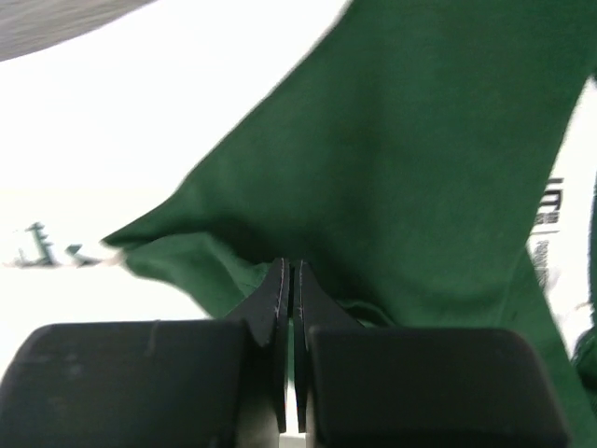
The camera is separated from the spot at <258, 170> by 18cm.
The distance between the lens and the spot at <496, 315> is 17cm.
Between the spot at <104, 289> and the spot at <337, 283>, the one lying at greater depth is the spot at <104, 289>.
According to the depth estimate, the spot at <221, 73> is 17cm from the camera.
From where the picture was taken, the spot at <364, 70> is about 15cm away.
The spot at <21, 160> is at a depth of 23cm.
